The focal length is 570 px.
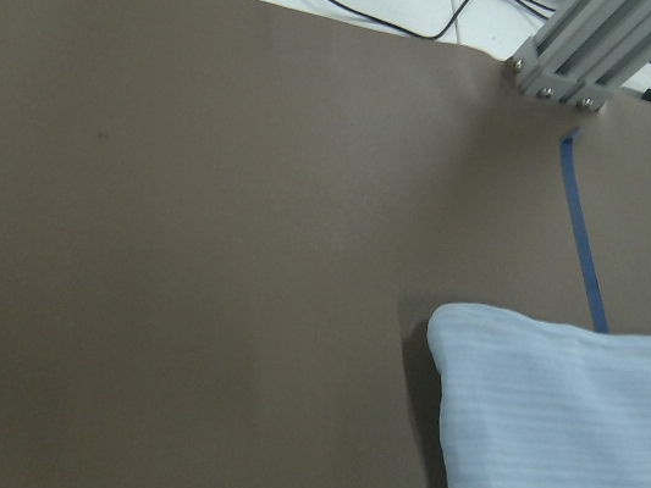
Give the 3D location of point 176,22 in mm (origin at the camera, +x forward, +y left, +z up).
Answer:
(316, 82, 122)

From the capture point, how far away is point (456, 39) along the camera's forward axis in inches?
21.81

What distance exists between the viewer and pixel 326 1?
517 millimetres

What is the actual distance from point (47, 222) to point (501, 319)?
21.8cm

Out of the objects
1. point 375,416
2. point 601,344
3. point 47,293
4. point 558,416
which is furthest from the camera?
point 601,344

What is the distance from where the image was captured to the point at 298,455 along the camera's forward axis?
239 mm

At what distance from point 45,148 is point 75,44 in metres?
0.06

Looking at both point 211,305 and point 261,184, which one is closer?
point 211,305

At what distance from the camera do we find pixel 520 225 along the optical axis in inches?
13.13

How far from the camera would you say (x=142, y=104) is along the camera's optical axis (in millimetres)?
287

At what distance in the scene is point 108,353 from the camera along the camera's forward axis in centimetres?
23.2

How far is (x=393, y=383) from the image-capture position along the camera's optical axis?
26.6 cm

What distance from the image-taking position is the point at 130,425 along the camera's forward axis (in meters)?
0.22

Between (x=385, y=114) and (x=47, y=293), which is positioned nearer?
(x=47, y=293)

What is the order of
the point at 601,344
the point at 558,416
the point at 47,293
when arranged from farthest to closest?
1. the point at 601,344
2. the point at 558,416
3. the point at 47,293

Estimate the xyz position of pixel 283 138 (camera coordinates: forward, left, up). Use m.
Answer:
(0.306, 0.022, 0.057)

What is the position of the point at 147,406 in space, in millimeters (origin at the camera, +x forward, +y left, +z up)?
(228, 72, -66)

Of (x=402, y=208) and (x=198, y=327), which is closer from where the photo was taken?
(x=198, y=327)

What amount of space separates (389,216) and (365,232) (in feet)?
0.06

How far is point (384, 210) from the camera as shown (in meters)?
0.31

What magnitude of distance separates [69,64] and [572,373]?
0.986 feet

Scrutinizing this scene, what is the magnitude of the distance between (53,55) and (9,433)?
0.18 meters

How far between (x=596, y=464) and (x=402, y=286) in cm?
13.2
